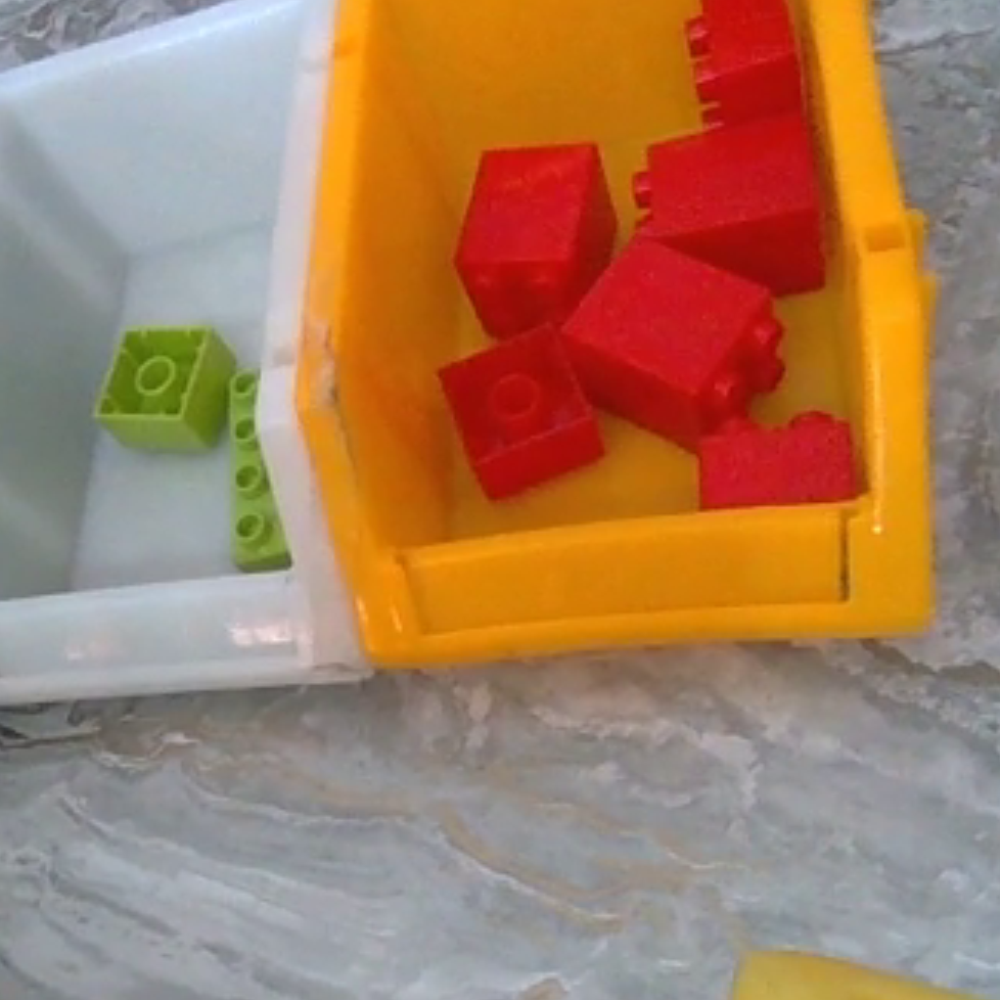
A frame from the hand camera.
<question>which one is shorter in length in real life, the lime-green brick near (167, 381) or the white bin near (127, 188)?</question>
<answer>The lime-green brick</answer>
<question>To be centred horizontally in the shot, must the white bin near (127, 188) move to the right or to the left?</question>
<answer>Right</answer>
